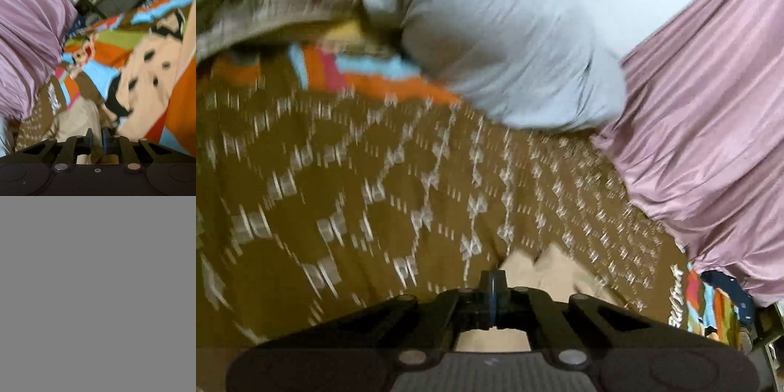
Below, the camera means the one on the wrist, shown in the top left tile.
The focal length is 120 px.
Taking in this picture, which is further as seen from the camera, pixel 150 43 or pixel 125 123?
pixel 150 43

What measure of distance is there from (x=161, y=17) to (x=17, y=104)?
140.9cm

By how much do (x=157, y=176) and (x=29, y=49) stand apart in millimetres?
1364

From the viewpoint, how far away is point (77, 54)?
29.41 inches

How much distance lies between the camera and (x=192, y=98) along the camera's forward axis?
3.77 inches

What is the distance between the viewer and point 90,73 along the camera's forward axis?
0.490 m

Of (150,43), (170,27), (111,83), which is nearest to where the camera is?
(170,27)

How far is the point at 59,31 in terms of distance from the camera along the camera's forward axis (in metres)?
1.206

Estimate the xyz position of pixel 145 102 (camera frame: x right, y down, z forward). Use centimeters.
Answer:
(7.4, 0.6, 18.2)

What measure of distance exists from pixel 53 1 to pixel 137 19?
1.285 metres

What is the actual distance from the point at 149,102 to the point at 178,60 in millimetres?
82

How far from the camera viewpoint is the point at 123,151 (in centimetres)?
7.3

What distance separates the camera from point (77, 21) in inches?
43.89

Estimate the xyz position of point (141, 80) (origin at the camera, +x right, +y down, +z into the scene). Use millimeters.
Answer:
(77, -32, 213)

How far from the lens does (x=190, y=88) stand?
10.1 centimetres

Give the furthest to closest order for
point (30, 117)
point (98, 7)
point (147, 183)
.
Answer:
point (98, 7)
point (30, 117)
point (147, 183)

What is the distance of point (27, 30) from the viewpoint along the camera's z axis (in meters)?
1.046

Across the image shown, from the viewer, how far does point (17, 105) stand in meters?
1.146

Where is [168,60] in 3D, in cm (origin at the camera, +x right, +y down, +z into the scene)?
(11.3, -6.1, 17.2)

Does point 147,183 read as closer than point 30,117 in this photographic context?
Yes

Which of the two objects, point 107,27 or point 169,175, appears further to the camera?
point 107,27

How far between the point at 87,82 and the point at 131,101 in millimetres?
274

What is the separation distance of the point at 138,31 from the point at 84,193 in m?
0.433
